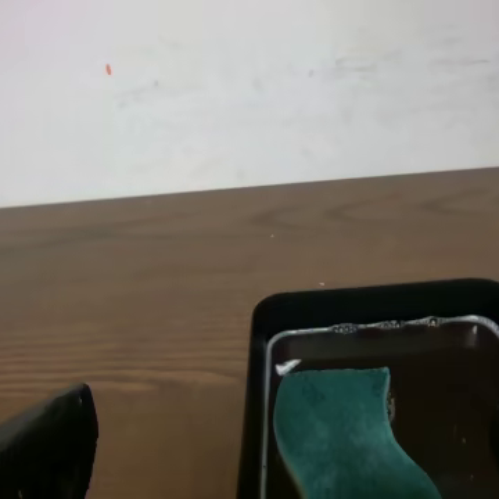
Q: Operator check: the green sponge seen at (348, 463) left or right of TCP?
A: Pretty sure it's right.
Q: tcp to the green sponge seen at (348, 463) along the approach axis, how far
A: 9.0 cm in the pointing direction.
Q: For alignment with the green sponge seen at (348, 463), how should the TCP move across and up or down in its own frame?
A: Move the gripper 2.9 cm right and 13.0 cm down.
